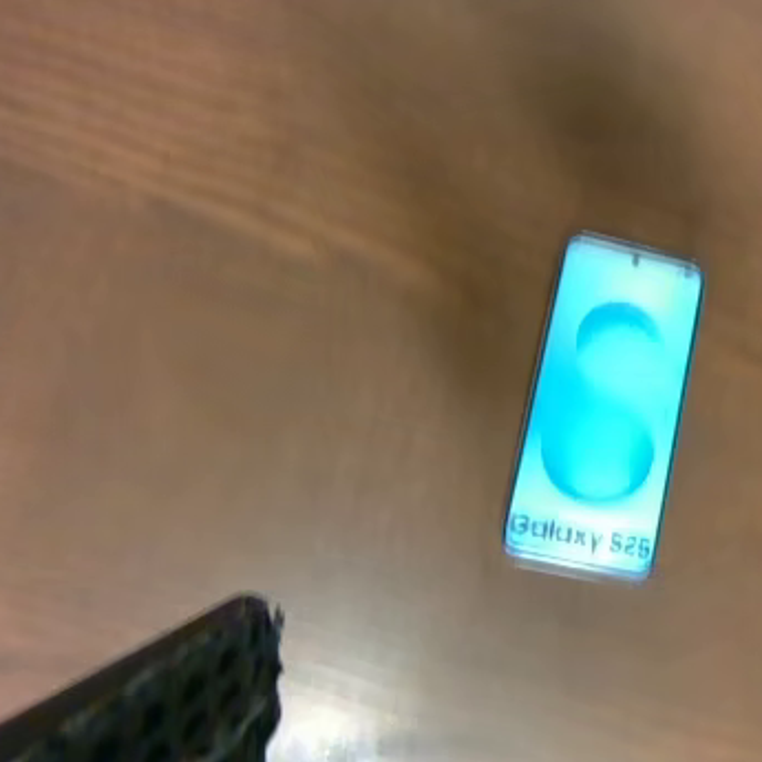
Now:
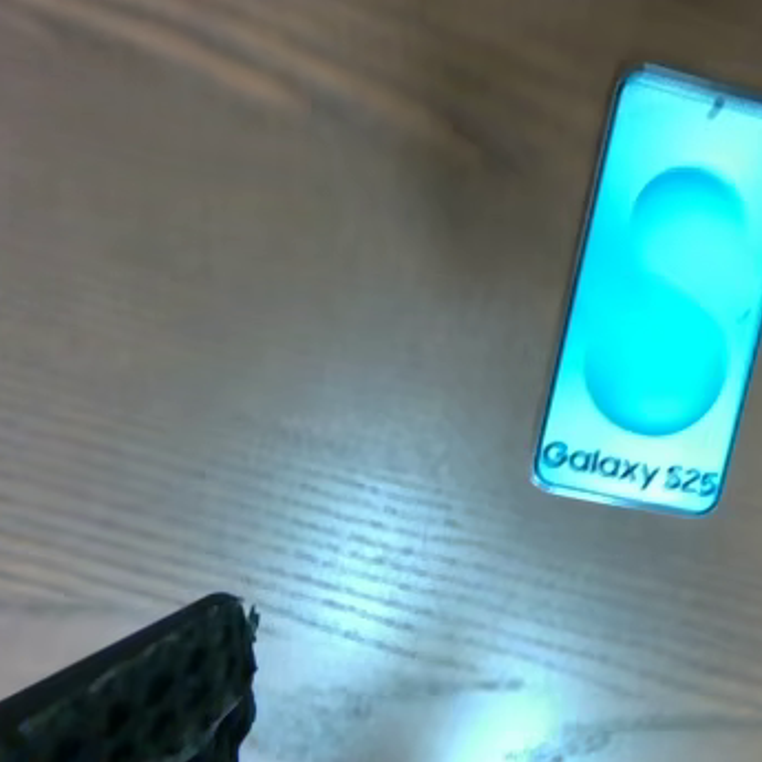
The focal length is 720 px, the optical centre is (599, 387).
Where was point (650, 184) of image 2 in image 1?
[590, 314]
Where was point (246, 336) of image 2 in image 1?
[273, 431]
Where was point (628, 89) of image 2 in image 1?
[572, 247]
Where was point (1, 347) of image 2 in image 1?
[73, 439]
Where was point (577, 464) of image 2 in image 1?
[537, 532]
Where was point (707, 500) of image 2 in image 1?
[645, 562]
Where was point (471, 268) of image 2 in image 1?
[453, 378]
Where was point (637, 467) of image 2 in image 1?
[586, 534]
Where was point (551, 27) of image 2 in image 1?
[515, 208]
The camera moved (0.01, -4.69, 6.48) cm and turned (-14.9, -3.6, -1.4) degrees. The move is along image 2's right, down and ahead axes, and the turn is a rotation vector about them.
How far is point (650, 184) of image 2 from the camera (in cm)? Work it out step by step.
In image 1: (590, 314)
Lens distortion: small
Corrected for the turn = (590, 314) rotated by (14.9, 3.6, 1.4) degrees = (641, 115)
Disparity in y = 115 - 184 = -69 px
Pixels from centre = 115 - 387 = -272 px
Depth = (focal length * move down - pixels from centre * move ahead) / disparity = (720 * (-4.69) - (-272) * 6.48) / (-69) = (-3376.8 - (-1762.56)) / (-69) = -1614.24 / (-69) = 23.4 cm
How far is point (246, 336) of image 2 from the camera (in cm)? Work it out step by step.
In image 1: (273, 431)
Lens distortion: small
Corrected for the turn = (273, 431) rotated by (14.9, 3.6, 1.4) degrees = (322, 236)
Disparity in y = 236 - 336 = -100 px
Pixels from centre = 236 - 387 = -151 px
Depth = (focal length * move down - pixels from centre * move ahead) / disparity = (720 * (-4.69) - (-151) * 6.48) / (-100) = (-3376.8 - (-978.48)) / (-100) = -2398.32 / (-100) = 24.0 cm
